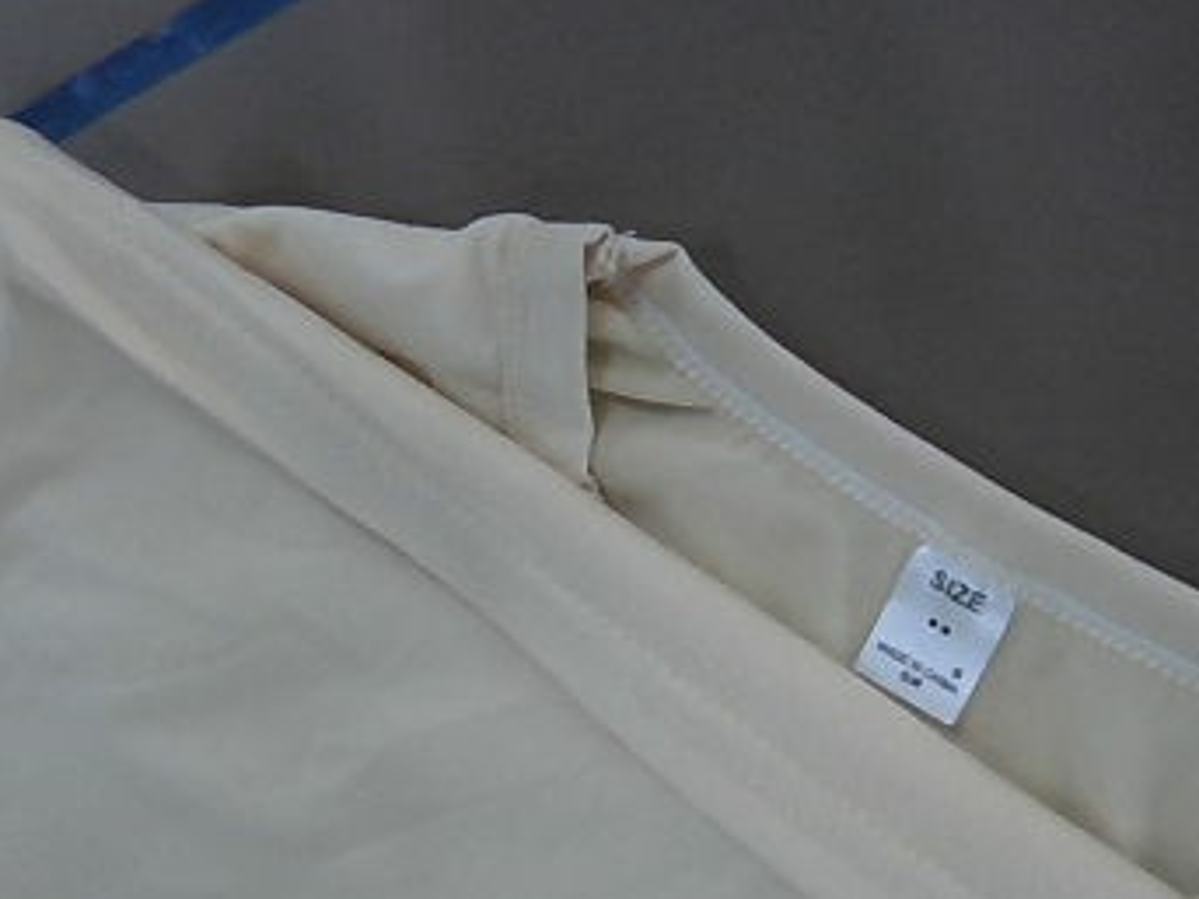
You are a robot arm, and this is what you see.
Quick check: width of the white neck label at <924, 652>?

around 20 millimeters

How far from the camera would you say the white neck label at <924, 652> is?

around 285 millimeters

